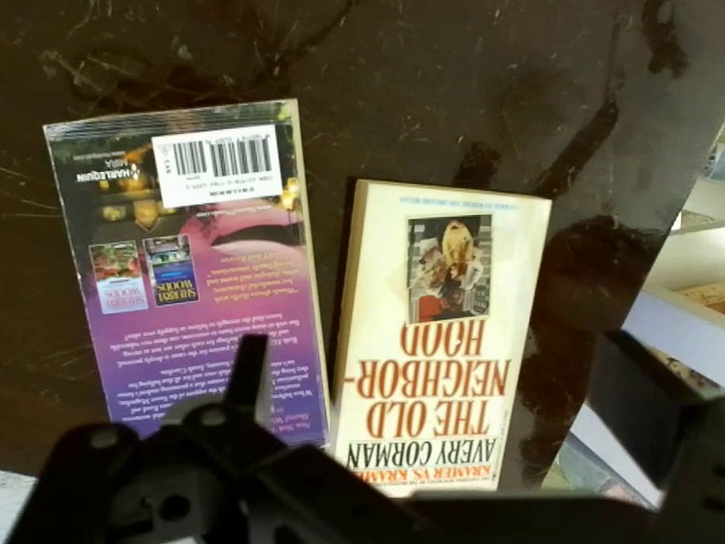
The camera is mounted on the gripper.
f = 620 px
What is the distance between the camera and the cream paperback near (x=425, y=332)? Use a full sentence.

The z-distance from the camera to the cream paperback near (x=425, y=332) is 334 millimeters.

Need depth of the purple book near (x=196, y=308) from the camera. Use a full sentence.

The distance from the camera to the purple book near (x=196, y=308) is 289 millimeters.

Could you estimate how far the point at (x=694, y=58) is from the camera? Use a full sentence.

The estimated depth of the point at (x=694, y=58) from the camera is 358 millimeters.

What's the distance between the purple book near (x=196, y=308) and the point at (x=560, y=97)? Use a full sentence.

The distance separating the purple book near (x=196, y=308) and the point at (x=560, y=97) is roughly 220 millimeters.

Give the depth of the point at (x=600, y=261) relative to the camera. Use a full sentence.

In camera coordinates, the point at (x=600, y=261) has a depth of 375 millimeters.

